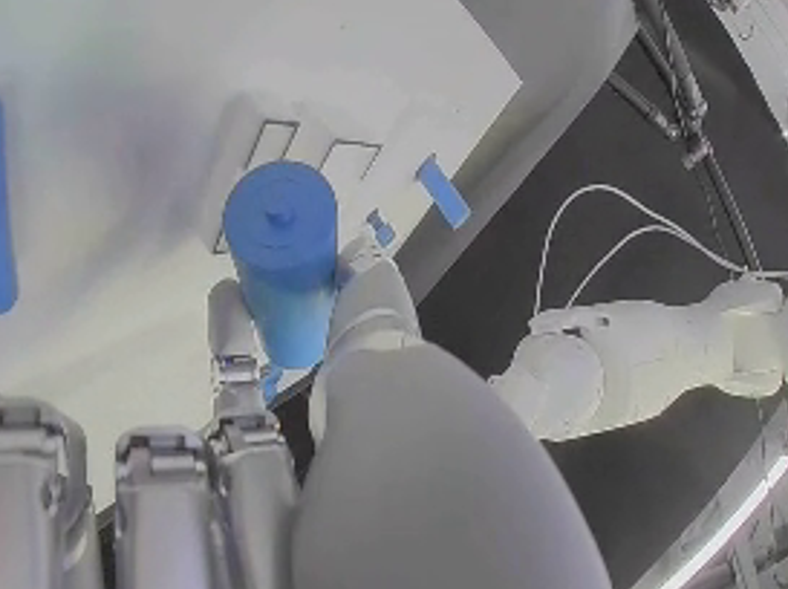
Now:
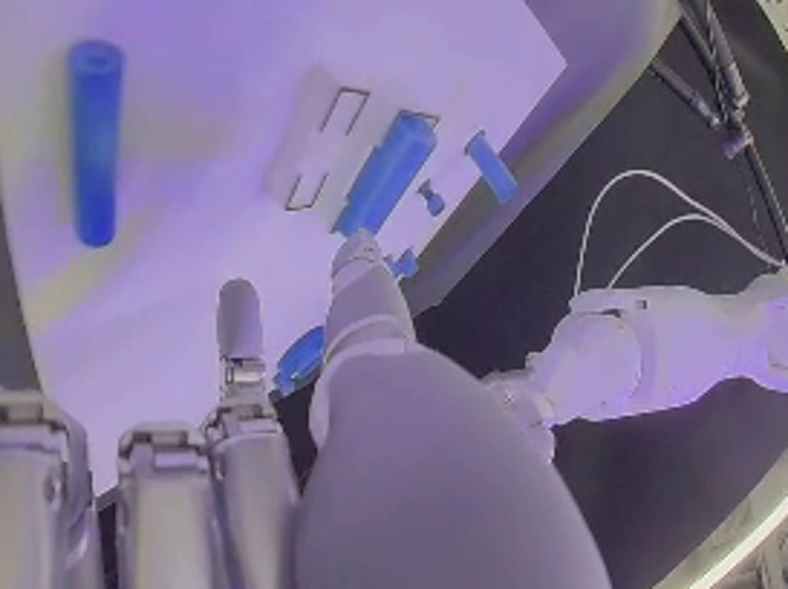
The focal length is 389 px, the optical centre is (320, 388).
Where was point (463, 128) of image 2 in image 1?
[410, 153]
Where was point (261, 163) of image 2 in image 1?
[182, 207]
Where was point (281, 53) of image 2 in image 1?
[193, 86]
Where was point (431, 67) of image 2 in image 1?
[371, 92]
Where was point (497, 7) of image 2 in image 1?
[443, 24]
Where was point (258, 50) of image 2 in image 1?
[165, 85]
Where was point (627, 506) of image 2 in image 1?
[597, 517]
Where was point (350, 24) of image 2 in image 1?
[273, 49]
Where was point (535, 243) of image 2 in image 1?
[494, 264]
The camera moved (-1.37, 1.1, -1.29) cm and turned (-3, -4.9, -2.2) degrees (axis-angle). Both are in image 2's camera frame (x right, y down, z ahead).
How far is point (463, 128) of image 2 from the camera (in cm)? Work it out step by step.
In image 1: (410, 153)
Lens distortion: too large to triangulate
Depth ≈ 23.1 cm
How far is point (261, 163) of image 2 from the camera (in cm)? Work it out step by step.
In image 1: (182, 207)
Lens distortion: too large to triangulate
Depth ≈ 15.0 cm
